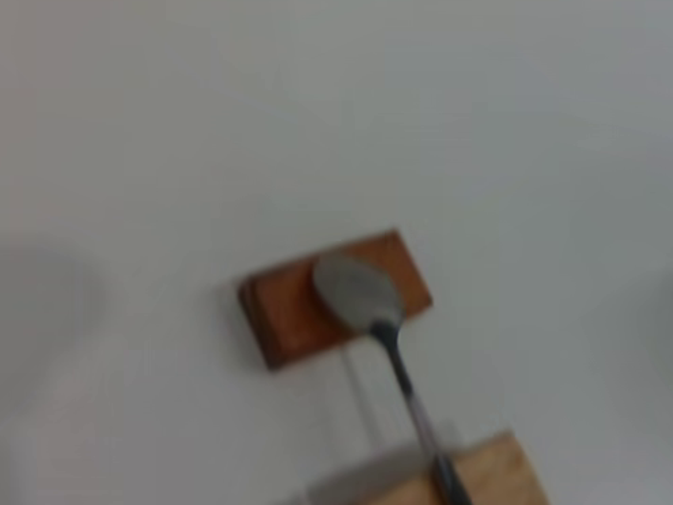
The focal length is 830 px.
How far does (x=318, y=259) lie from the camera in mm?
272

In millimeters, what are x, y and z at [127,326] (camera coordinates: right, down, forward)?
(-65, 23, 254)

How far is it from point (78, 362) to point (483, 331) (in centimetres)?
14.4

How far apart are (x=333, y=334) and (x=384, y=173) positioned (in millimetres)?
80

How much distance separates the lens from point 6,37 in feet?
0.91

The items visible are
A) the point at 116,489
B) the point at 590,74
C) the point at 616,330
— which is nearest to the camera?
the point at 116,489

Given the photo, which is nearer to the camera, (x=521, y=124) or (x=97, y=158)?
(x=97, y=158)

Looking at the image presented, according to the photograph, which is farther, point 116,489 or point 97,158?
point 97,158

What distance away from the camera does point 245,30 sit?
0.32m

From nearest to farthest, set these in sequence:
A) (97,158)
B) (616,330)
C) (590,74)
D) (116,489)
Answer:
(116,489) < (97,158) < (616,330) < (590,74)

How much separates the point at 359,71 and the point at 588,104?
0.11 metres

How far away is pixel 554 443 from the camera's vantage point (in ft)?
0.98

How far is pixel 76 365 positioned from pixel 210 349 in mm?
41

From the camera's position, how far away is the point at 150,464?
24.0cm

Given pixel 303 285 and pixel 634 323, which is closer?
pixel 303 285

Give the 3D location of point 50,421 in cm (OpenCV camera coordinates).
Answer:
(-8.2, 4.8, 23.4)

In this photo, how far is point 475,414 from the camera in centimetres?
29.0

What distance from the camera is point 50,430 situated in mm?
233

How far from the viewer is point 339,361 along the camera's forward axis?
0.913ft

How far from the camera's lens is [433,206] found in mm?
321

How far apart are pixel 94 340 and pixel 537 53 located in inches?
9.36

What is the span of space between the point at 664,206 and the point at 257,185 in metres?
0.19

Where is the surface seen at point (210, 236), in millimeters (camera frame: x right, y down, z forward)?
(-43, -6, 278)
